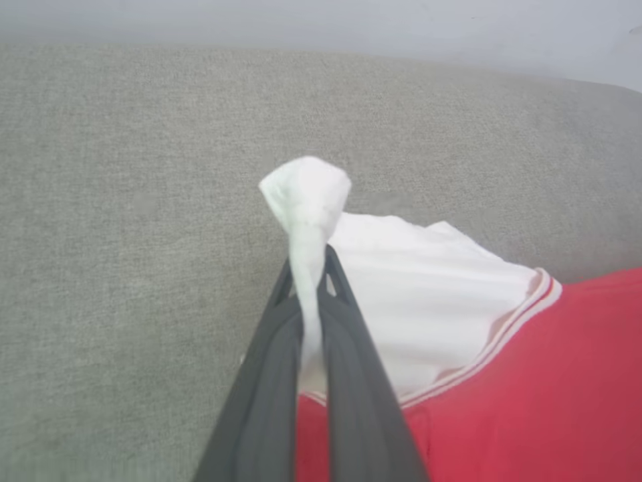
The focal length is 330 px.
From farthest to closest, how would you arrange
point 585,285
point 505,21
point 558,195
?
point 505,21 → point 558,195 → point 585,285

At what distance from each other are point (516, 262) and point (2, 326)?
1.067ft

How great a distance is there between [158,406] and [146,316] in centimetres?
4.6

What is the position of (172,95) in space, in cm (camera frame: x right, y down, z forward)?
(-11.5, -11.2, 24.9)

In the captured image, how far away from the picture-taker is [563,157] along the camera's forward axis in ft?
1.062

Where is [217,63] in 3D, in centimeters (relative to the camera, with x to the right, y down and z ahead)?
(-8.9, -15.3, 27.7)

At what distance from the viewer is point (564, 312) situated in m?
0.239

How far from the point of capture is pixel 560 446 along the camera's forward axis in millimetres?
200

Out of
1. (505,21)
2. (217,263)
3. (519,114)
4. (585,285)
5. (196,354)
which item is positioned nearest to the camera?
(196,354)

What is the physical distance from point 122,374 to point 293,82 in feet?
0.825

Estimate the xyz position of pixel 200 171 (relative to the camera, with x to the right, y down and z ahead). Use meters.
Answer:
(-0.082, -0.048, 0.222)

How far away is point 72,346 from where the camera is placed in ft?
0.540

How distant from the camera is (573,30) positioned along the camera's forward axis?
509mm

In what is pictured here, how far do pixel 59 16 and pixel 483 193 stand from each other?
1.615 ft

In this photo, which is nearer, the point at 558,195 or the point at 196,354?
the point at 196,354

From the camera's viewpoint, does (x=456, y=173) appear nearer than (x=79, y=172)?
No

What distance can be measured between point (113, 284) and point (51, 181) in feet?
0.262

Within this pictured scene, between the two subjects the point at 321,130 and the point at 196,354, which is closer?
the point at 196,354

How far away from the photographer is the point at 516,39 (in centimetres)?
50.8

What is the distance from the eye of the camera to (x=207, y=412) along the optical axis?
0.167m

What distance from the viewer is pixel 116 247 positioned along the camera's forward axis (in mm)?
189

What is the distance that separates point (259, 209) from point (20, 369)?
0.485 ft

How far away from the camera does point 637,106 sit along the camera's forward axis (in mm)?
425
